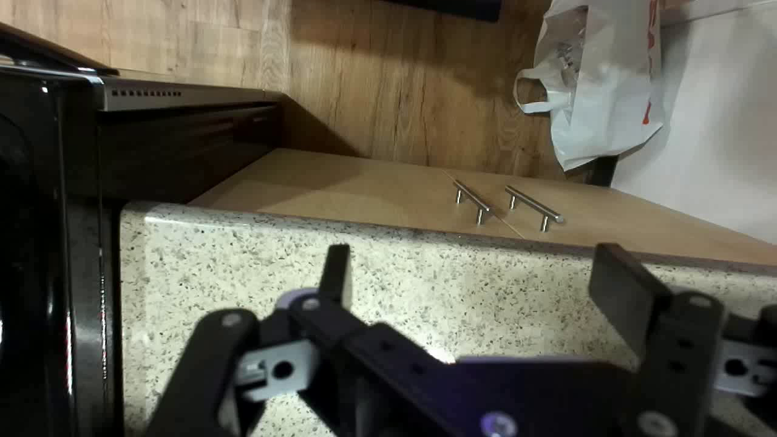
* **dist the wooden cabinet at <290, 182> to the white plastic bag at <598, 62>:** 0.740 m
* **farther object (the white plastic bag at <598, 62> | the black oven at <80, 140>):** the white plastic bag
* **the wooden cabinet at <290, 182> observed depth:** 0.726 m
